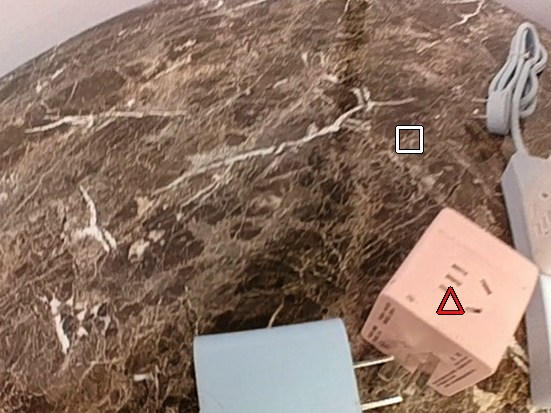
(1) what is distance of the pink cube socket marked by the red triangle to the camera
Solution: 14.6 cm, roughly.
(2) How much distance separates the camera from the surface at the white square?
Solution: Maybe 28.8 cm.
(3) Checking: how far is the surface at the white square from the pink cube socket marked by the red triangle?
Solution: Roughly 17.1 cm in a straight line.
